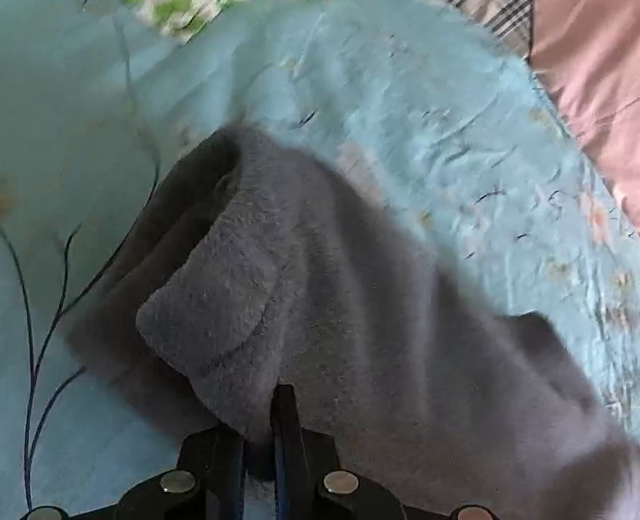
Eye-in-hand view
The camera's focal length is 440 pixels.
the spot at pixel (x=99, y=5) range from camera (meters): 0.227
distance from camera to the spot at pixel (x=360, y=305) (meters): 0.170
more distant of the spot at pixel (x=14, y=315) / the spot at pixel (x=461, y=341): spot at pixel (x=461, y=341)
